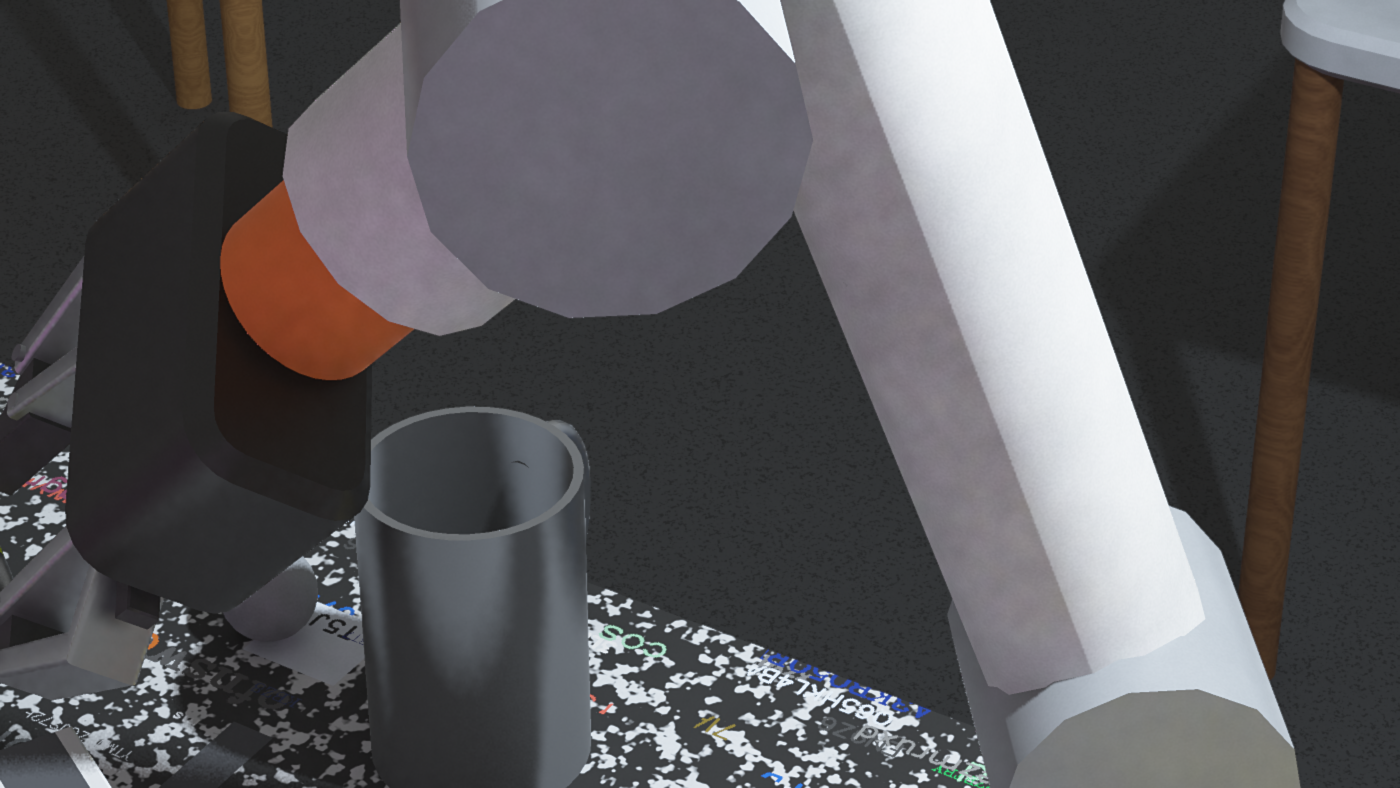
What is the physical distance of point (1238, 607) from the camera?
926mm

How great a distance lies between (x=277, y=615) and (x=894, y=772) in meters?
0.206

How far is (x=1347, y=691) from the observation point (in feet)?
6.912

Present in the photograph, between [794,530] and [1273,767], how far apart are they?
1.370 metres

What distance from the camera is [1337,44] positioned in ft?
6.075

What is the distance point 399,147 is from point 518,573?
31.2 centimetres

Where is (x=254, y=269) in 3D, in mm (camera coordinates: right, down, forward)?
(-98, -27, 750)

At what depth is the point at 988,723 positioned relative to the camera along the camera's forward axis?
0.903m

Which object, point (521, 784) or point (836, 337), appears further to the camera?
point (836, 337)

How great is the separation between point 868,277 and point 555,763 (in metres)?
0.289

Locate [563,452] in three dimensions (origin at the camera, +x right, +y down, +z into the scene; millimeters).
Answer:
(-41, 18, 1029)

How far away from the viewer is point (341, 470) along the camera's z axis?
75.9 centimetres

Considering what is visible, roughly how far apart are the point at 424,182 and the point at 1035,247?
7.65 inches

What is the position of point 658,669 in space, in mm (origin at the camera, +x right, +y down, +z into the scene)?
(-13, 90, 1105)

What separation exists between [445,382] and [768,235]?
67.80 inches

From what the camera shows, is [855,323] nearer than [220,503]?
No

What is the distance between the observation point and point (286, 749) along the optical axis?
3.518 ft

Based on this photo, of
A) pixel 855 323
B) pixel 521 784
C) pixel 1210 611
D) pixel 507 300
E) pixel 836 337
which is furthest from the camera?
pixel 836 337

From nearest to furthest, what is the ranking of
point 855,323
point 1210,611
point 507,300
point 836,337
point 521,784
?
1. point 507,300
2. point 855,323
3. point 1210,611
4. point 521,784
5. point 836,337

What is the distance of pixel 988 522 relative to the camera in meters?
0.849

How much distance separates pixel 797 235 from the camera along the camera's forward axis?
256.1 centimetres

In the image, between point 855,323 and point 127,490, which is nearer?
point 127,490

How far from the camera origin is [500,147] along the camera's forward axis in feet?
2.194
